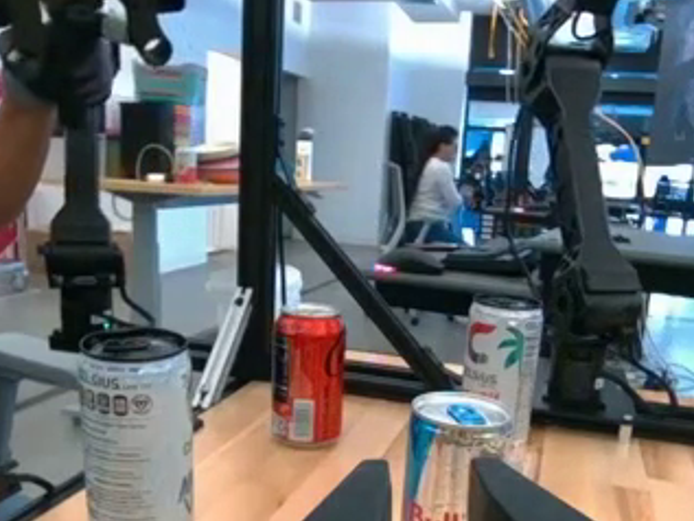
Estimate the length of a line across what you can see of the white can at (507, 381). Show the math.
True span ≈ 5.5 cm
Opposite edges: (465, 377), (535, 384)
Apparent span = √((535 − 465)² + (384 − 377)²) = 70 px
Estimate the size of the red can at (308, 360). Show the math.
True span ≈ 12.3 cm
Opposite edges: (307, 445), (310, 305)
Apparent span = √((310 − 307)² + (445 − 305)²) = 140 px
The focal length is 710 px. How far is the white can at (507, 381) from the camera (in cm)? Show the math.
Depth = focal length × true span ÷ apparent span = 710 × 5.5 ÷ 70 = 55.8 cm
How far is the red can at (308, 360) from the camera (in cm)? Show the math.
Depth = focal length × true span ÷ apparent span = 710 × 12.3 ÷ 140 = 62.4 cm
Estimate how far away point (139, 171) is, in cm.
216.3
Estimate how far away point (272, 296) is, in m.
0.782
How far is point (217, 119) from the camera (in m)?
2.813
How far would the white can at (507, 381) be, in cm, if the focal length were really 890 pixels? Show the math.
Depth = focal length × true span ÷ apparent span = 890 × 5.5 ÷ 70 = 69.9 cm
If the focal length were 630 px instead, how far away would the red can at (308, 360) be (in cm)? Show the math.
Depth = focal length × true span ÷ apparent span = 630 × 12.3 ÷ 140 = 55.4 cm
